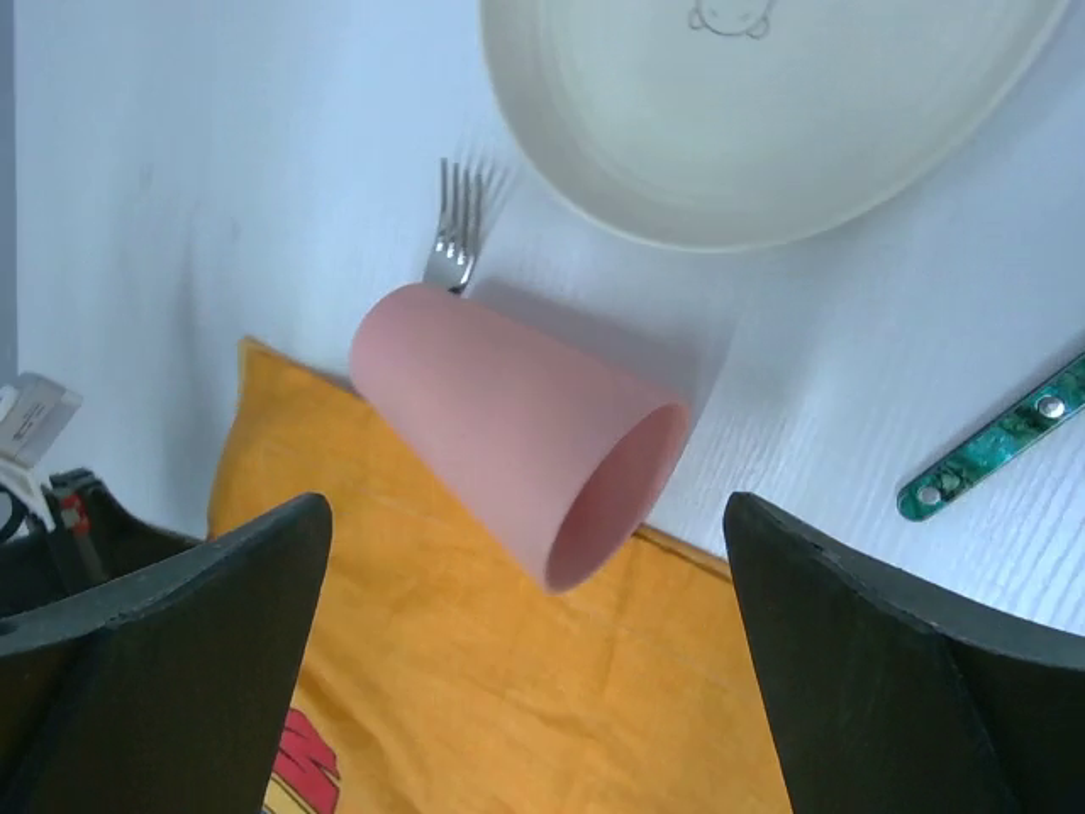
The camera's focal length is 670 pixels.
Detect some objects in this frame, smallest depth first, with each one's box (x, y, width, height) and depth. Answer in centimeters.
green pocket knife: [897, 354, 188, 167], 20.5 cm
pink plastic cup: [351, 285, 339, 307], 21.4 cm
white plate: [481, 0, 587, 251], 24.7 cm
metal fork: [424, 159, 59, 136], 31.8 cm
orange cloth: [210, 343, 580, 471], 36.5 cm

